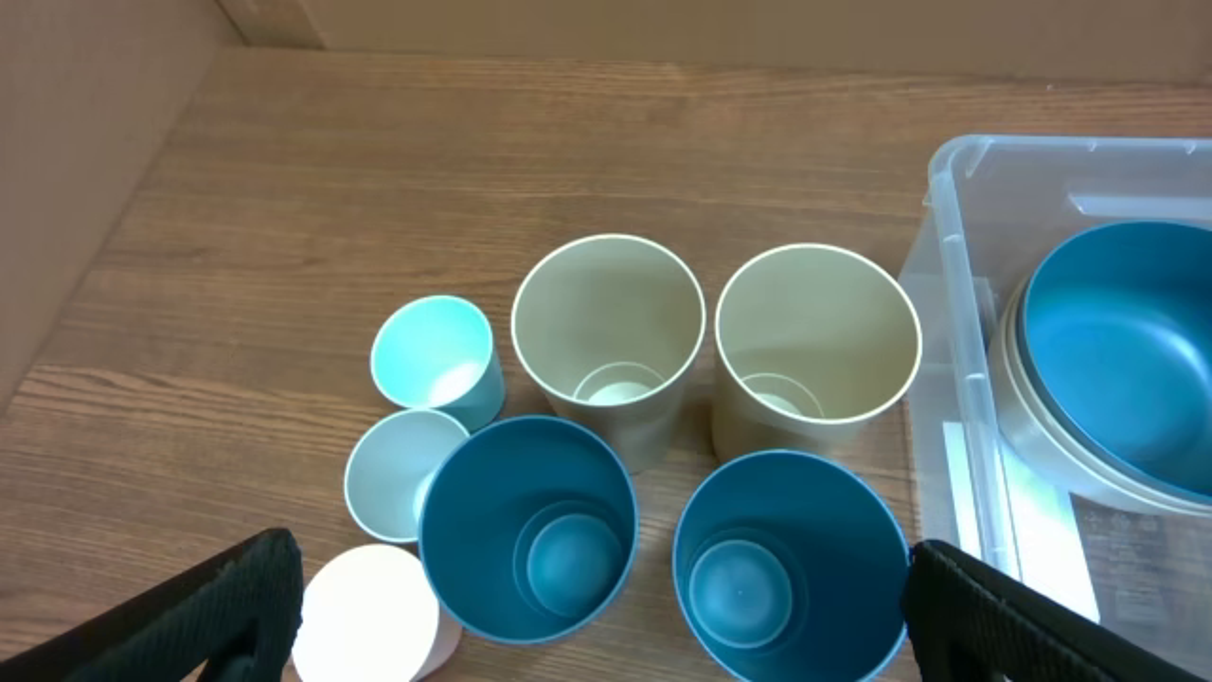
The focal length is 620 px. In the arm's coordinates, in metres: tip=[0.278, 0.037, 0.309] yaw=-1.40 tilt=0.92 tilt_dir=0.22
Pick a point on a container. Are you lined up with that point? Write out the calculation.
Container: at (1025, 190)
Where the gripper would land, going straight down: (639, 627)
Gap right in the image ≈ 0.231 m
Gap up in the image ≈ 0.230 m
Image right, in the arm's axes = (cos(yaw), sin(yaw)) = (cos(-1.40), sin(-1.40)) = (0.170, -0.985)
Image up, in the arm's axes = (-sin(yaw), cos(yaw)) = (0.985, 0.170)
Move = gap right · image right + gap up · image up = 0.231 · (0.170, -0.985) + 0.230 · (0.985, 0.170) = (0.266, -0.188) m
Target = tip + move = (0.278, 0.037) + (0.266, -0.188) = (0.544, -0.151) m
Distance to move = √(0.266² + (-0.188)²) = 0.326 m
Lined up (within 0.02 m)? 0.326 ≥ 0.02, so no
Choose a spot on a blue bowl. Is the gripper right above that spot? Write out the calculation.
Blue bowl: at (1112, 332)
Where the gripper would land, going straight down: (639, 627)
Gap right in the image ≈ 0.312 m
Gap up in the image ≈ 0.174 m
Image right, in the arm's axes = (cos(yaw), sin(yaw)) = (cos(-1.40), sin(-1.40)) = (0.170, -0.985)
Image up, in the arm's axes = (-sin(yaw), cos(yaw)) = (0.985, 0.170)
Move = gap right · image right + gap up · image up = 0.312 · (0.170, -0.985) + 0.174 · (0.985, 0.170) = (0.224, -0.278) m
Target = tip + move = (0.278, 0.037) + (0.224, -0.278) = (0.502, -0.241) m
Distance to move = √(0.224² + (-0.278)²) = 0.357 m
Lined up (within 0.02 m)? 0.357 ≥ 0.02, so no
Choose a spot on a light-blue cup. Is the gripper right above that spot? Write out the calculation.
Light-blue cup: at (436, 366)
Where the gripper would land, going straight down: (639, 627)
Gap right in the image ≈ -0.138 m
Gap up in the image ≈ 0.164 m
Image right, in the arm's axes = (cos(yaw), sin(yaw)) = (cos(-1.40), sin(-1.40)) = (0.170, -0.985)
Image up, in the arm's axes = (-sin(yaw), cos(yaw)) = (0.985, 0.170)
Move = gap right · image right + gap up · image up = -0.138 · (0.170, -0.985) + 0.164 · (0.985, 0.170) = (0.138, 0.164) m
Target = tip + move = (0.278, 0.037) + (0.138, 0.164) = (0.416, 0.201) m
Distance to move = √(0.138² + 0.164²) = 0.214 m
Lined up (within 0.02 m)? 0.214 ≥ 0.02, so no
